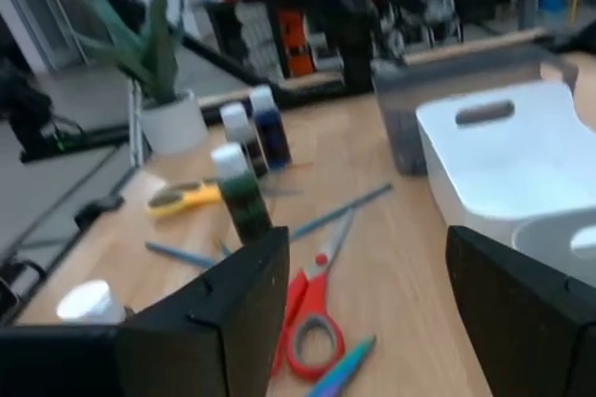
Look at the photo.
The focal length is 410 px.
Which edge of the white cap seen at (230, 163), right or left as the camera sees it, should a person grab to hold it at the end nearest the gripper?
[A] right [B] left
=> [A] right
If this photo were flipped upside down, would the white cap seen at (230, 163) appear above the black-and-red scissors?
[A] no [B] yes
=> [A] no
